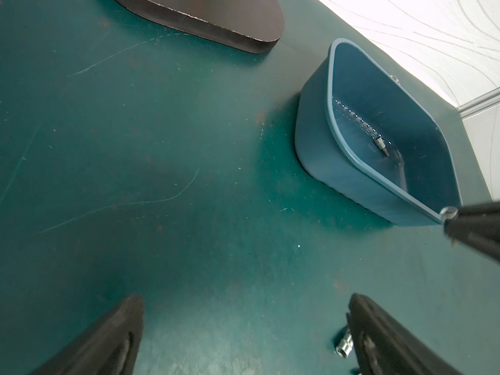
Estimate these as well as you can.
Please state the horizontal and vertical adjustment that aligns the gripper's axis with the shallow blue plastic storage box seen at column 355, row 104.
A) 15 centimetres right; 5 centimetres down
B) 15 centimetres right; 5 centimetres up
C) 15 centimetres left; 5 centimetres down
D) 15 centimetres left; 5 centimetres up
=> B) 15 centimetres right; 5 centimetres up
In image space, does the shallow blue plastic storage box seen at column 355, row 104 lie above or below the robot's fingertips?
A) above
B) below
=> A) above
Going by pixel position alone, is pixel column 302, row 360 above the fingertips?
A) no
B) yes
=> A) no
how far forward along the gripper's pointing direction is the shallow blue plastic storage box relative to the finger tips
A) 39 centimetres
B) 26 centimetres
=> B) 26 centimetres
